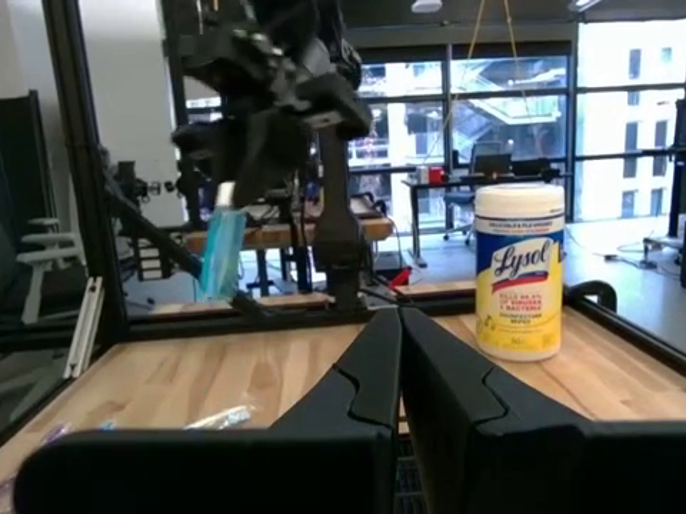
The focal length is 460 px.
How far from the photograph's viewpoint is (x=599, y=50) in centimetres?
451.4

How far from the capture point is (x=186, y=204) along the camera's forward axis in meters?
2.385

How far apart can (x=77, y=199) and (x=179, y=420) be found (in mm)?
385

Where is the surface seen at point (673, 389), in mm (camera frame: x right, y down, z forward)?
(352, 141, 477)

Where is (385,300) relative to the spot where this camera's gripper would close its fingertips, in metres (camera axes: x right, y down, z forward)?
(0.054, 0.053, 0.651)

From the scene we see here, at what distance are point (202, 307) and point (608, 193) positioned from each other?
5093mm

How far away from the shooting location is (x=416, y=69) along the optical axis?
457.5 centimetres

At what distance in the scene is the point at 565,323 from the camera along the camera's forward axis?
2.204ft

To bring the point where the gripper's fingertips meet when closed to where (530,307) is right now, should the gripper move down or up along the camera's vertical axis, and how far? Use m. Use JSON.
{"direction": "down", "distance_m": 0.043}

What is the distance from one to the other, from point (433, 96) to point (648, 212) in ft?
8.651

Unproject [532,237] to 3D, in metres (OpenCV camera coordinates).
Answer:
(0.219, -0.022, 0.528)

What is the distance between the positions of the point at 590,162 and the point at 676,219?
3.463 feet

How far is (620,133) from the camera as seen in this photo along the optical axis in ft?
15.312

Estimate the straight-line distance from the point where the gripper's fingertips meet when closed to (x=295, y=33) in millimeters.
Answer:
327

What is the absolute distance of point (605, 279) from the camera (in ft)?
10.890

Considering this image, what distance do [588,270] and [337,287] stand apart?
3.398 meters

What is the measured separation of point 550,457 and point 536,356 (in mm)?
573

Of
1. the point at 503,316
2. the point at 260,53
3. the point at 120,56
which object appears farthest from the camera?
the point at 120,56

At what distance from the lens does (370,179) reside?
466.0cm

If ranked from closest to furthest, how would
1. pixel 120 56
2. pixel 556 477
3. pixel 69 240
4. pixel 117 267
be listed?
pixel 556 477
pixel 117 267
pixel 69 240
pixel 120 56

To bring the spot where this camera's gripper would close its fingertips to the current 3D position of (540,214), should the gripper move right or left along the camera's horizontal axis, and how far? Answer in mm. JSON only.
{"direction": "right", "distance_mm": 214}

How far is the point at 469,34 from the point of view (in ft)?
14.724

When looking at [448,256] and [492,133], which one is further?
[492,133]

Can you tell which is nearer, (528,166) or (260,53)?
(260,53)

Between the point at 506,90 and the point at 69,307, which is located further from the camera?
the point at 506,90

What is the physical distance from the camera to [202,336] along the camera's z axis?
29.05 inches

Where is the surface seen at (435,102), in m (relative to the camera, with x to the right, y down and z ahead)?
(0.935, -1.570, 4.651)
